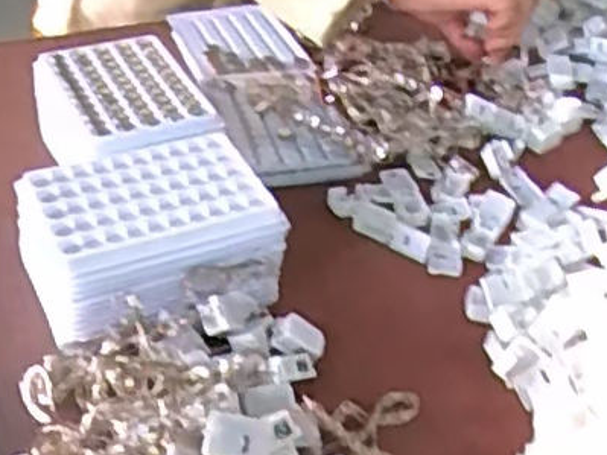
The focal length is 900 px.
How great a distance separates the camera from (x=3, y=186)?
61.6 centimetres

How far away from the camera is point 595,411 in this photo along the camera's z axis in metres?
0.44

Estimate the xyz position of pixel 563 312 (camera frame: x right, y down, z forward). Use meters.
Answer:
(0.147, 0.048, 0.506)

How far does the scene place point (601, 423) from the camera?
423 mm

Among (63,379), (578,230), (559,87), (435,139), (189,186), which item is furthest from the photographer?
(559,87)

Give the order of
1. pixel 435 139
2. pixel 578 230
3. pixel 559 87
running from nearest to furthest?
1. pixel 578 230
2. pixel 435 139
3. pixel 559 87

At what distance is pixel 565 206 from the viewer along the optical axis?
24.26 inches

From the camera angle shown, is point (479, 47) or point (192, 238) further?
point (479, 47)

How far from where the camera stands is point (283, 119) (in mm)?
639

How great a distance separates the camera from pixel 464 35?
0.76m

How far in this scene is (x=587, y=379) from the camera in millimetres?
466

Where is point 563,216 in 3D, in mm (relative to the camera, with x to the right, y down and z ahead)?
(175, -7, 604)

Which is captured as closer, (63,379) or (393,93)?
(63,379)

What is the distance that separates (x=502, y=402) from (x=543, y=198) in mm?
189

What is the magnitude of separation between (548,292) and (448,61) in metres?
0.29

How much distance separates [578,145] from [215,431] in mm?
424

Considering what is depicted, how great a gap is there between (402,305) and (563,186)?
0.17 meters

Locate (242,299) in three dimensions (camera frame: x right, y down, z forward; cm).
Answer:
(-3.4, 4.0, 51.2)

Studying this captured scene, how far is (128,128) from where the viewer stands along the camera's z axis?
1.892 feet

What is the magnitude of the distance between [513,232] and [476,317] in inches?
3.22

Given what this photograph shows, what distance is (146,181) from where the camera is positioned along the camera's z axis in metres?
0.52

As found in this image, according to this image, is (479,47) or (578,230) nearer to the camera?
(578,230)

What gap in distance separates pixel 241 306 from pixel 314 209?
0.11 meters
